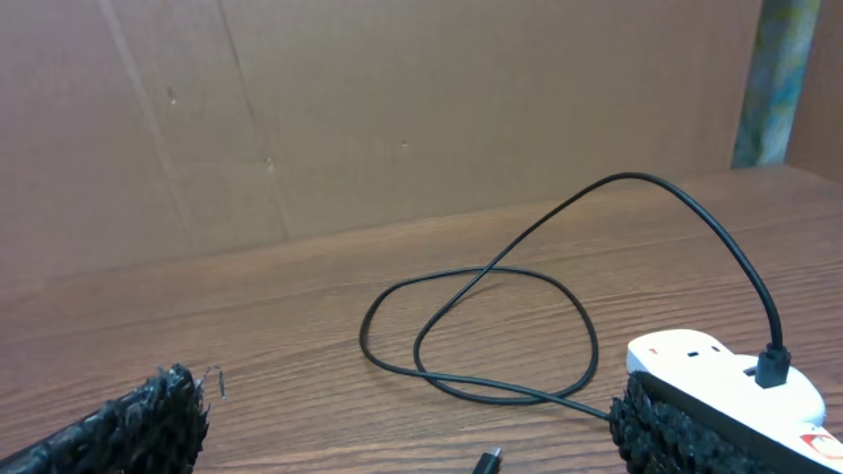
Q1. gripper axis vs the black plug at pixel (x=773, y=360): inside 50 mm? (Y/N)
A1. N

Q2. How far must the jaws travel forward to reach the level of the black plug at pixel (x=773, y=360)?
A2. 4.6 cm

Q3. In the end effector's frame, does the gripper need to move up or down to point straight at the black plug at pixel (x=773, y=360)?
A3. down

